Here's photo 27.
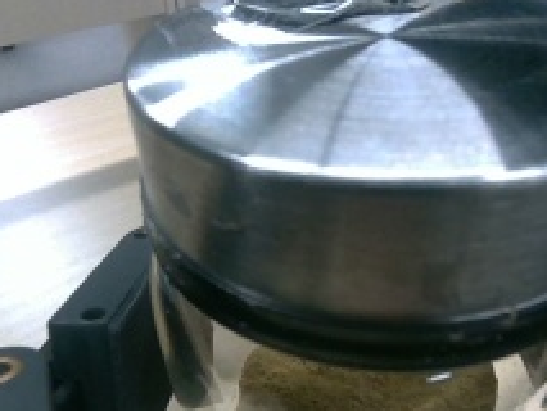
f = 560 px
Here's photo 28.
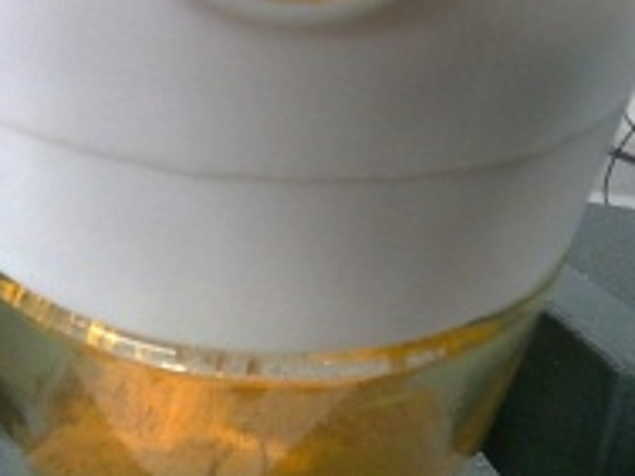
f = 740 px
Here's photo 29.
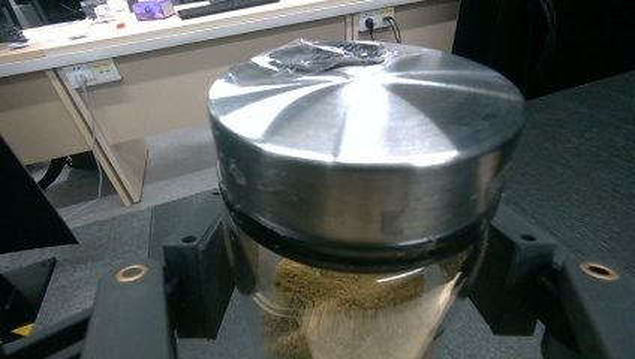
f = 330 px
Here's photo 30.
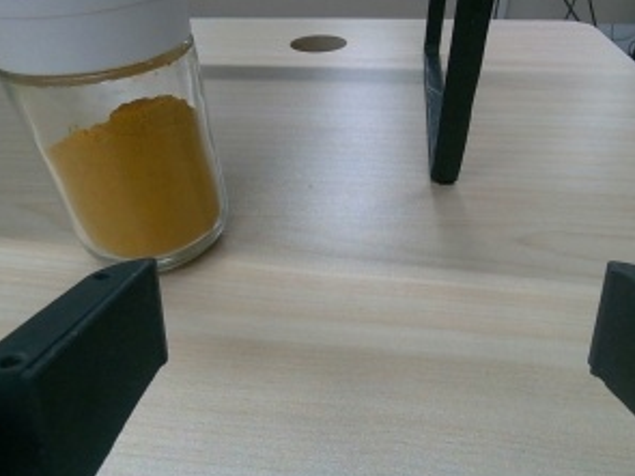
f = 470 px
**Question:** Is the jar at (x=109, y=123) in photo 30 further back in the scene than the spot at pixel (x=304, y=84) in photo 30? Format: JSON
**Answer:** {"estimate": false}

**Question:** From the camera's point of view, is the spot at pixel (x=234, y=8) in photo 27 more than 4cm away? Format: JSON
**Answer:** {"estimate": true}

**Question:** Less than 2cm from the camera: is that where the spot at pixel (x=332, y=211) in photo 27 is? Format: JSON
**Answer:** {"estimate": false}

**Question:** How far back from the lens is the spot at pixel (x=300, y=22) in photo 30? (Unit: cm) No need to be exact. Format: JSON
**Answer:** {"estimate_cm": 45}

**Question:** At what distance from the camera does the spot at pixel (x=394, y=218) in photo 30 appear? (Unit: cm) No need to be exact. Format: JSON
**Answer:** {"estimate_cm": 21}

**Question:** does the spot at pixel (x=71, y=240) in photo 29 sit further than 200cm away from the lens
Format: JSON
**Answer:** {"estimate": false}

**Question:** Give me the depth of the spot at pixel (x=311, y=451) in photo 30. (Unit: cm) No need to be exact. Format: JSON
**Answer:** {"estimate_cm": 13}

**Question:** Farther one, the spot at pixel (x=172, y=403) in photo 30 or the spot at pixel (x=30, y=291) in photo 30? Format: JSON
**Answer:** {"estimate": "spot at pixel (x=30, y=291) in photo 30"}

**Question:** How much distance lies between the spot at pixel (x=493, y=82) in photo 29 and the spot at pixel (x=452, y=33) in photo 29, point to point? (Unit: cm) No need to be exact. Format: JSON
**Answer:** {"estimate_cm": 198}

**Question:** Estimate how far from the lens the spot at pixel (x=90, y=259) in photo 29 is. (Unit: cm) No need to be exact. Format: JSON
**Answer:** {"estimate_cm": 132}

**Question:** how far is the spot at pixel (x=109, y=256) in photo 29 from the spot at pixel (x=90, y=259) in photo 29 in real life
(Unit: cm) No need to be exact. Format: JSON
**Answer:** {"estimate_cm": 8}

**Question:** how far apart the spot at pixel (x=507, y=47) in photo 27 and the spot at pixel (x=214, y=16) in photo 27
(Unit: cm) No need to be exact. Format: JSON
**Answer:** {"estimate_cm": 4}

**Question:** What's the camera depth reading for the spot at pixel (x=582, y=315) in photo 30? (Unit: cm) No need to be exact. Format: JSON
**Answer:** {"estimate_cm": 16}

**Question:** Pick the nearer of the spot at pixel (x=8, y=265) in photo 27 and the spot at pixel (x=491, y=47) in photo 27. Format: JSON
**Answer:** {"estimate": "spot at pixel (x=491, y=47) in photo 27"}

